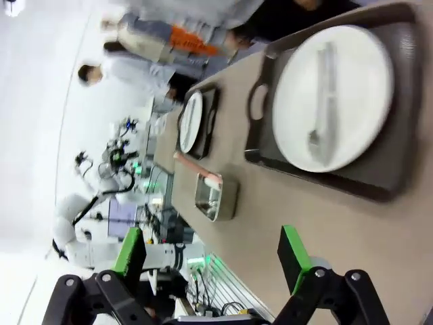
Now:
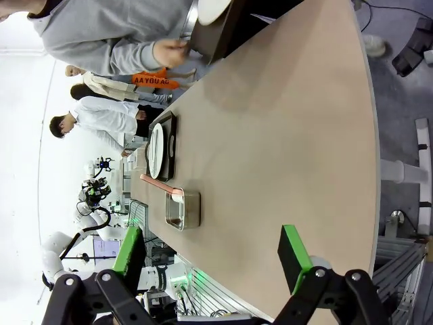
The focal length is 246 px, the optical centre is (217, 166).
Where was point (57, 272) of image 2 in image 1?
[68, 242]
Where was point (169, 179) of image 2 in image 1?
[203, 157]
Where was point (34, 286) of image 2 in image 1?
[44, 239]
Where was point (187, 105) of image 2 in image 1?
[233, 79]
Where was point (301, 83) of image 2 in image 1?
[390, 88]
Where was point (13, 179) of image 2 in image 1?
[35, 131]
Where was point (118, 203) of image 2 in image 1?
[139, 164]
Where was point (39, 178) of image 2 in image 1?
[62, 132]
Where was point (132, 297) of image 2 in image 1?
on the gripper
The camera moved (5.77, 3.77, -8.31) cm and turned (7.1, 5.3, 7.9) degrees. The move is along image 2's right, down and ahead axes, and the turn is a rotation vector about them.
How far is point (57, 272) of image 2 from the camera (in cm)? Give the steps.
Match in image 1: (68, 242)
Lens distortion: too large to triangulate
Depth ≈ 82.3 cm
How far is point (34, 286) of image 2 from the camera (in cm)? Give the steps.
Match in image 1: (44, 239)
Lens distortion: too large to triangulate
Depth ≈ 318.8 cm
